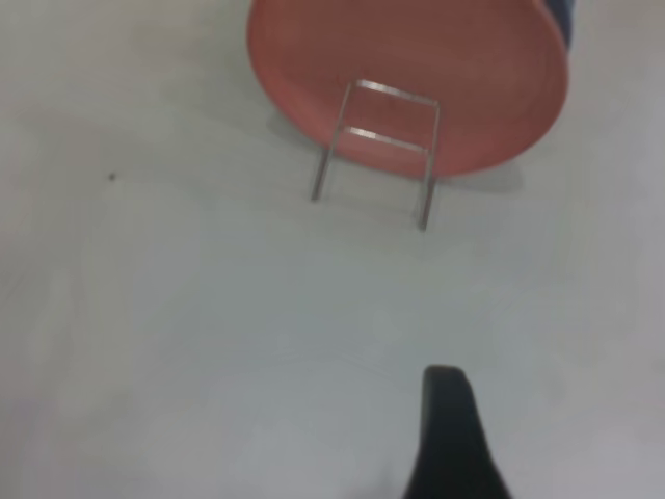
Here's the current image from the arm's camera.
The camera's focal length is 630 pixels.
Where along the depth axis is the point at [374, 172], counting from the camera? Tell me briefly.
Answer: 0.488 m from the camera.
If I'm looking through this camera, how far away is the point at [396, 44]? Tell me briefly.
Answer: Approximately 0.424 m.
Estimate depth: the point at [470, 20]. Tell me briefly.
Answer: 0.392 m.
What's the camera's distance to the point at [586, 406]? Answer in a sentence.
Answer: It's 0.425 m away.
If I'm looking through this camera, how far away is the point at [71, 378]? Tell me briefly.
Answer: Roughly 0.425 m from the viewpoint.
